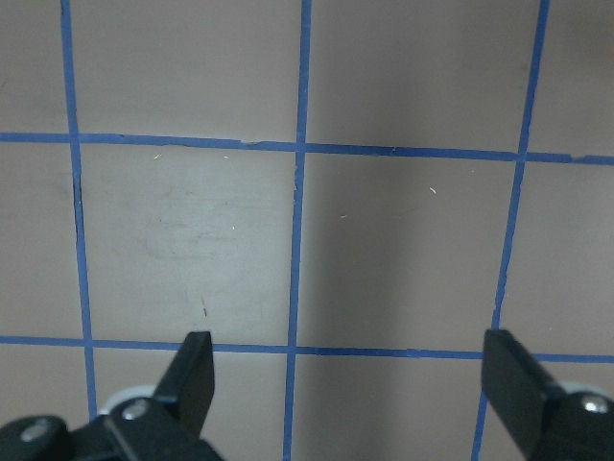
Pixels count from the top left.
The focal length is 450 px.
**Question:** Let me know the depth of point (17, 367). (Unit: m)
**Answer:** Looks like 0.535 m.

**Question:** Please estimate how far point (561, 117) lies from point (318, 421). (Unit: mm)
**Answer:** Roughly 450 mm in a straight line.

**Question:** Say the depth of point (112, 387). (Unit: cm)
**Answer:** The camera is 54.4 cm from point (112, 387).

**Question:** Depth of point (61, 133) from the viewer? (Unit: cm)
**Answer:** Somewhere near 47.4 cm.

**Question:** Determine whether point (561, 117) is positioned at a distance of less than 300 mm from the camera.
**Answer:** no

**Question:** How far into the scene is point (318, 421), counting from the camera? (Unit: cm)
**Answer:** I'd say 55.9 cm.

